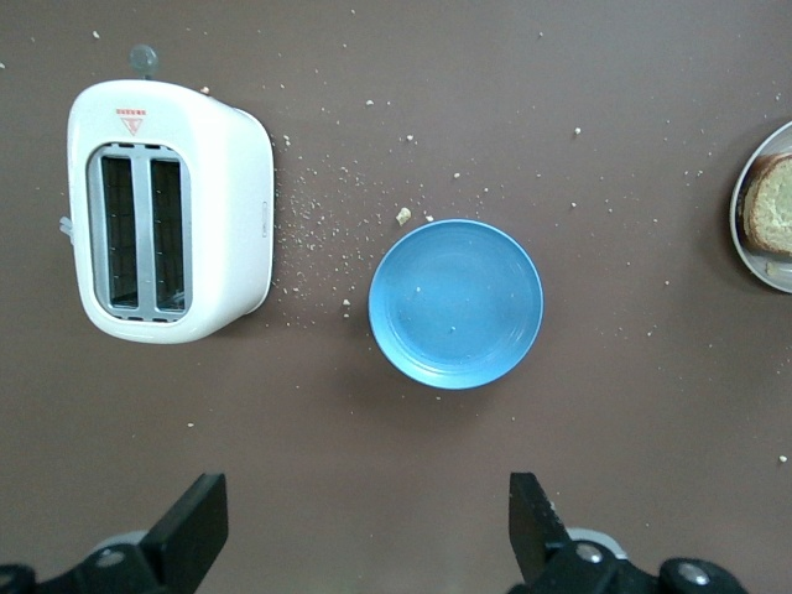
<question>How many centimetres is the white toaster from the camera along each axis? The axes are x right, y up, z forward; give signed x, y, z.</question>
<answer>(-19.8, 9.5, 41.3)</answer>
